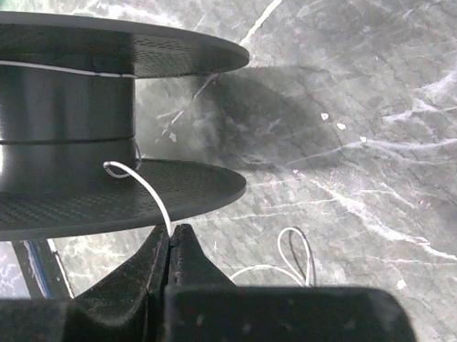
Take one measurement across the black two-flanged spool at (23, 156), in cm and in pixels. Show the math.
True size ≈ 7.1 cm
Endpoints: (23, 14), (23, 238)
Apparent size = 238 − 14 = 224 px
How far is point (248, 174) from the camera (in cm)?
25.4
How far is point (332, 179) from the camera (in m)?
0.213
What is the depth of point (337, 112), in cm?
20.7
